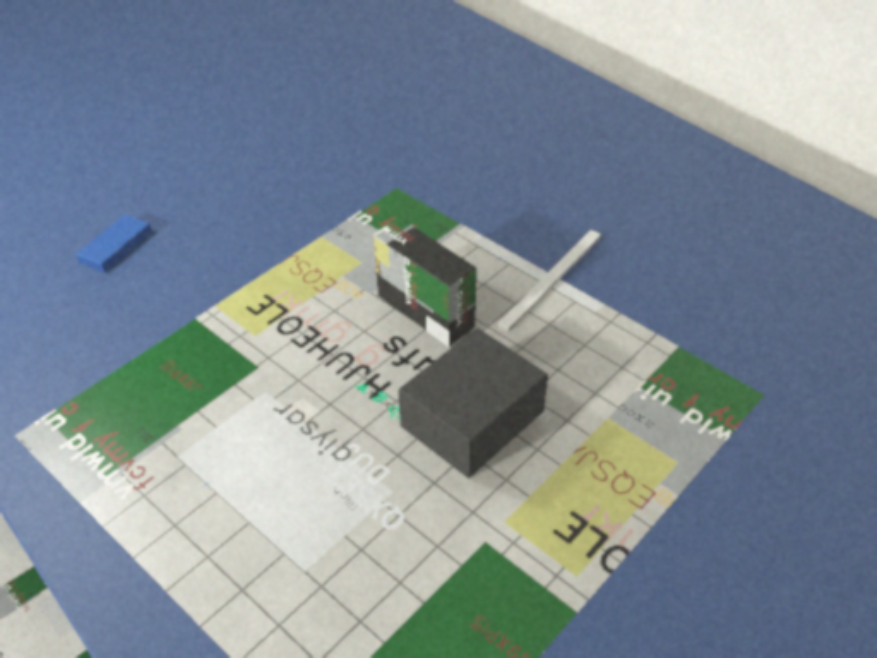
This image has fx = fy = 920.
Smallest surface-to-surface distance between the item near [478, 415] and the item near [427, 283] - 2.5 cm
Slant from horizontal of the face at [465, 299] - 90 deg
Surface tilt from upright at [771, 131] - 0 deg
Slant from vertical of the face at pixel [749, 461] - 90 deg
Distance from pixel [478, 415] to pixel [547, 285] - 16.4 cm
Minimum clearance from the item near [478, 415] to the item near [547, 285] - 3.9 cm
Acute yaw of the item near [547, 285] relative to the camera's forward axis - 38 deg
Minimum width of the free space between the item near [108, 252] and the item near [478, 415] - 27.4 cm
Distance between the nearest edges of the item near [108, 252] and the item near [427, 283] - 19.8 cm
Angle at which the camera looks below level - 46 deg
